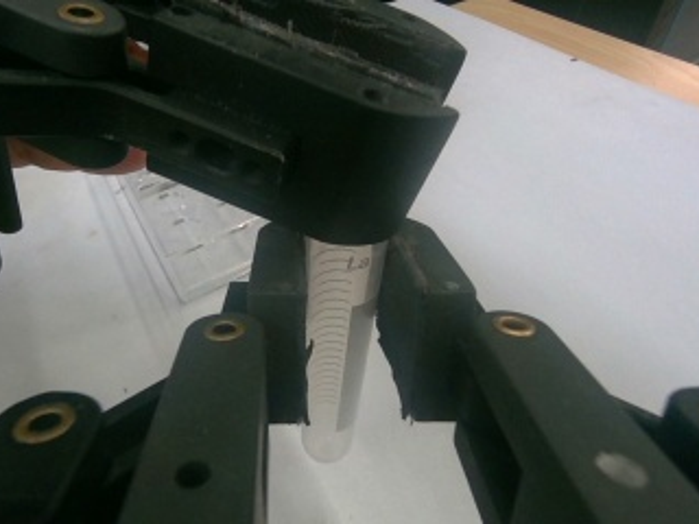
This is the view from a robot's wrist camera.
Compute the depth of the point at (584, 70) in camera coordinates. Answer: approximately 386 mm
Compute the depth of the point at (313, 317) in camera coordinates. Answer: approximately 94 mm
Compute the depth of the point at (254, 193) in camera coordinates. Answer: approximately 76 mm
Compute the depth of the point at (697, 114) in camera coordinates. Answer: approximately 338 mm
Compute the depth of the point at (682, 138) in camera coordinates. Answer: approximately 319 mm
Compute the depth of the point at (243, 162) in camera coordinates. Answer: approximately 74 mm
